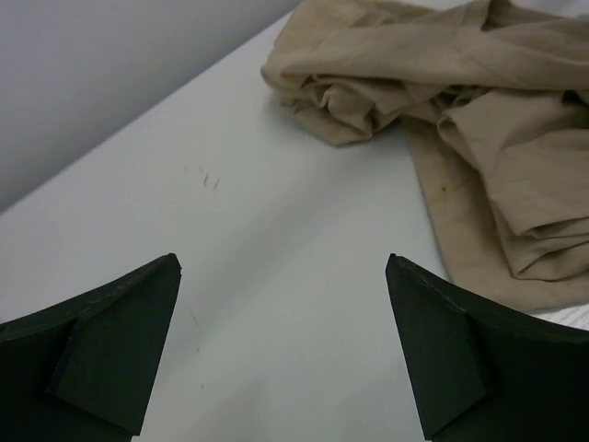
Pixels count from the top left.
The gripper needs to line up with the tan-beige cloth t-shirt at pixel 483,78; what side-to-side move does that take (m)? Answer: right by 0.126
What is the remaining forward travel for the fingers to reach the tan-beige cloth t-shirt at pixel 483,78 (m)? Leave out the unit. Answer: 0.133
